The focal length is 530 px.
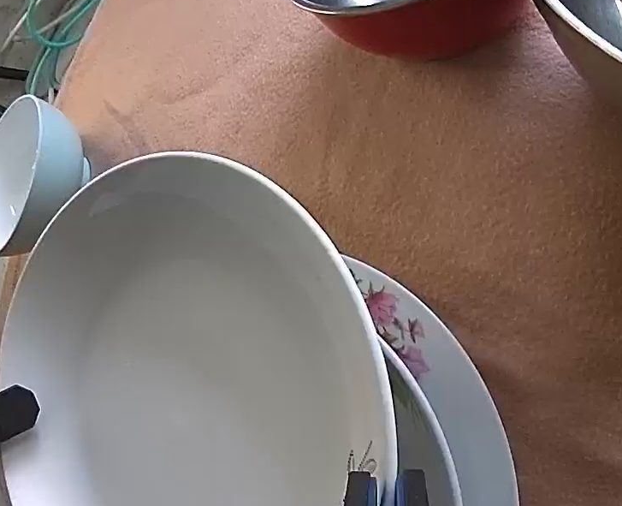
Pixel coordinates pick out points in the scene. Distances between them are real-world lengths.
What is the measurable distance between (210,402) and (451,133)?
0.130 meters

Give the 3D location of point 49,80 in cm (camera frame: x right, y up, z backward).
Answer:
(-27.4, 18.9, -48.4)

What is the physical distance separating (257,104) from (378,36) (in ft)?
0.322

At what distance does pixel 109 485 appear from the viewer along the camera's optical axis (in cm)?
18.0

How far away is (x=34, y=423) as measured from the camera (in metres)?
0.186

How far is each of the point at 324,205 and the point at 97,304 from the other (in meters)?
0.099

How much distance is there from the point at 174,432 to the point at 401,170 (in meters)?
0.128

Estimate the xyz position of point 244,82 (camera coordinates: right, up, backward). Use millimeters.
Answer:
(-36, 90, -266)

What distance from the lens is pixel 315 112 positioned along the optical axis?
23.3 cm

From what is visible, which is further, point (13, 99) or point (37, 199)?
point (13, 99)

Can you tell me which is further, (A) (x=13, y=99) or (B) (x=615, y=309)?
(A) (x=13, y=99)

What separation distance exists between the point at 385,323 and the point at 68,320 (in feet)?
0.403

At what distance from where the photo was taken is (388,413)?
0.364 ft

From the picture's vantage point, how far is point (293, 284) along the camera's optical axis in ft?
0.481

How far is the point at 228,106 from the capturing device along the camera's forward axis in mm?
269

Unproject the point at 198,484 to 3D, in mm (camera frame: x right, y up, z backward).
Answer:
(-40, -75, -162)

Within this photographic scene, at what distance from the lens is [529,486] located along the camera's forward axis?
0.491 feet

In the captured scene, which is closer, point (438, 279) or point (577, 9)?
point (577, 9)

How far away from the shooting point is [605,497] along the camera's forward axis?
0.135 m

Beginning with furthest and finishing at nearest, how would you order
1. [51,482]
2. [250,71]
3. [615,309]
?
[250,71], [51,482], [615,309]

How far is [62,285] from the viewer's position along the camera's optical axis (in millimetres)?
186

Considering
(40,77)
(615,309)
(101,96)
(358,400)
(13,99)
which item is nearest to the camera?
(358,400)
